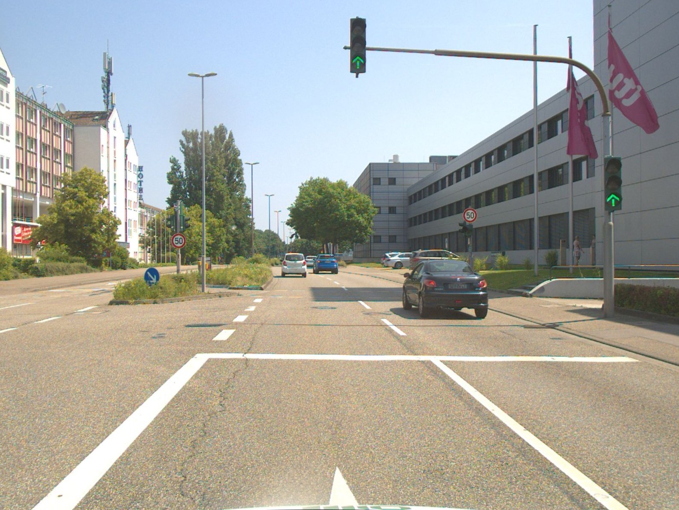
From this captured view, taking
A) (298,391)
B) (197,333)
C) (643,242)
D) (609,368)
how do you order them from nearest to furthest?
(298,391) → (609,368) → (197,333) → (643,242)

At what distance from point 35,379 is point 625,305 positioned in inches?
535

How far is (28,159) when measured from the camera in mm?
68184

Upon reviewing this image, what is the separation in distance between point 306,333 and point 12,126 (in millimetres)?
59723

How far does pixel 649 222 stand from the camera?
96.0ft

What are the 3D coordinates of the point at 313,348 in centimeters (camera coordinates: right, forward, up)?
(-42, 1115, -145)

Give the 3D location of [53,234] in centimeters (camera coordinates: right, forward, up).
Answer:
(-2438, 5771, 162)

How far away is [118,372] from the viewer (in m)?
8.82

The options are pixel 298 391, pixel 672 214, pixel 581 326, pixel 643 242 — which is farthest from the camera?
pixel 643 242

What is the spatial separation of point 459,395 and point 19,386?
5004 millimetres

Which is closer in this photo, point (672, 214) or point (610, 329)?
point (610, 329)

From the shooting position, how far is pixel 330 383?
8114 mm

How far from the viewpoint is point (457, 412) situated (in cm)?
679

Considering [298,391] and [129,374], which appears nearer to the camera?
[298,391]

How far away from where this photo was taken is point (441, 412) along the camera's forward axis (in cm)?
684

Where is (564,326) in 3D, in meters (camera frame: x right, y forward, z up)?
(4.81, 14.80, -1.44)

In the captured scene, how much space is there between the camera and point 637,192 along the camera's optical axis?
1192 inches

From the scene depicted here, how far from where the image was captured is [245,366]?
362 inches

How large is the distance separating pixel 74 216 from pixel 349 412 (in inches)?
2255

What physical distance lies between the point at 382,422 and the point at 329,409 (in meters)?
0.77

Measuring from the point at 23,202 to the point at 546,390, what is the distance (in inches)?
2902

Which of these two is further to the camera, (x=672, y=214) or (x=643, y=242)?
(x=643, y=242)

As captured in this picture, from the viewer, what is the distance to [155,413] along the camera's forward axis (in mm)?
6523
